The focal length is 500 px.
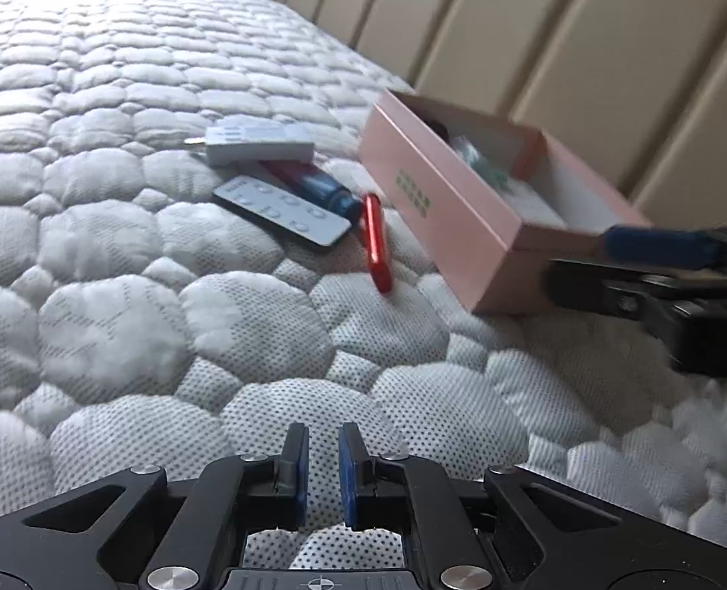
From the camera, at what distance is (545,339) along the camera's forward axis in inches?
12.80

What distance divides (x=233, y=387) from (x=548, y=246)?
20.0 cm

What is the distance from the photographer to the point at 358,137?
485 millimetres

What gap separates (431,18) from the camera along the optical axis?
0.658 m

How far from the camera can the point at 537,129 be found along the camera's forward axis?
1.595 feet

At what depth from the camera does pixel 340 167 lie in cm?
39.9

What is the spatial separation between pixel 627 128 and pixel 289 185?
1.131 ft

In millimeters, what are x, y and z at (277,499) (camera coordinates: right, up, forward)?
(-17, -41, 93)

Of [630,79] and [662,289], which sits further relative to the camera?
[630,79]

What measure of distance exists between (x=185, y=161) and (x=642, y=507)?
1.217 feet

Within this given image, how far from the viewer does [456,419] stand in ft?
0.754

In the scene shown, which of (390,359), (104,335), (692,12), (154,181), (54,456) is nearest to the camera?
(54,456)

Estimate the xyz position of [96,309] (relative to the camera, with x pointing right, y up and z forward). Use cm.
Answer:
(-12.4, -0.6, 20.9)

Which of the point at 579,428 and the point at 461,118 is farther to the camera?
the point at 461,118

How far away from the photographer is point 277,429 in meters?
0.195

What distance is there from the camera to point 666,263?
214 mm

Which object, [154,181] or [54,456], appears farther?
[154,181]

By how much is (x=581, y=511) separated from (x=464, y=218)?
248 mm

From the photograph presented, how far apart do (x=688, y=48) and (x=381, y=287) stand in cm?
39.7

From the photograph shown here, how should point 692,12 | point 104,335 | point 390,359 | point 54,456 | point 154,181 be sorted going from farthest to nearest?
point 692,12 → point 154,181 → point 390,359 → point 104,335 → point 54,456

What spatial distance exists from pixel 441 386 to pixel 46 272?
21.0 centimetres

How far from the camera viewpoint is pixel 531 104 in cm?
53.2

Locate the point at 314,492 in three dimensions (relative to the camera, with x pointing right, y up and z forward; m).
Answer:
(-0.018, -0.075, 0.177)
